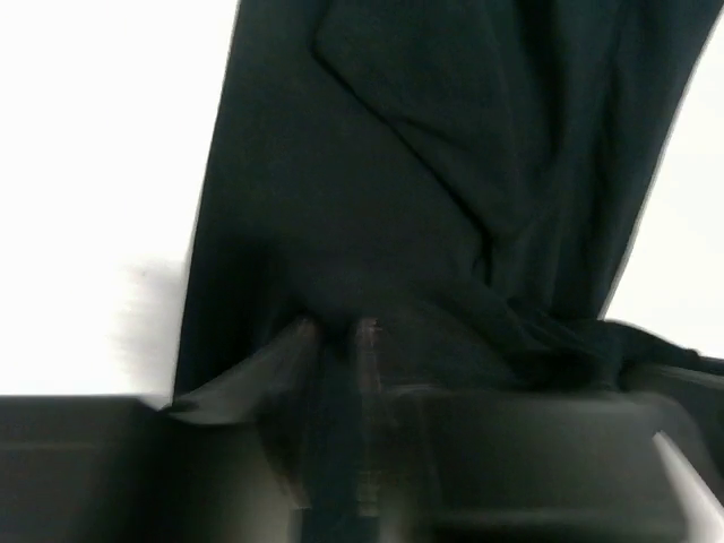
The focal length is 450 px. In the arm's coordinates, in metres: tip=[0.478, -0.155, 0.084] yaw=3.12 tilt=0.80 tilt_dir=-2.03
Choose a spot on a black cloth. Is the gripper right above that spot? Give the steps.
Black cloth: pixel (431, 169)
Going straight down, the gripper lands at: (295, 294)
Error right in the picture ≈ 0.069 m
Error up in the picture ≈ 0.056 m
Picture right, in the arm's axes = (cos(yaw), sin(yaw)) = (cos(3.12), sin(3.12)) = (-1.000, 0.022)
Picture up, in the arm's axes = (-sin(yaw), cos(yaw)) = (-0.022, -1.000)
Move = error right × picture right + error up × picture up = 0.069 × (-1.000, 0.022) + 0.056 × (-0.022, -1.000) = (-0.070, -0.054) m
Goal = tip + move = (0.478, -0.155) + (-0.070, -0.054) = (0.408, -0.209) m
Length of the move = √((-0.070)² + (-0.054)²) = 0.088 m
Lined up (within 0.02 m)? 0.088 ≥ 0.02, so no
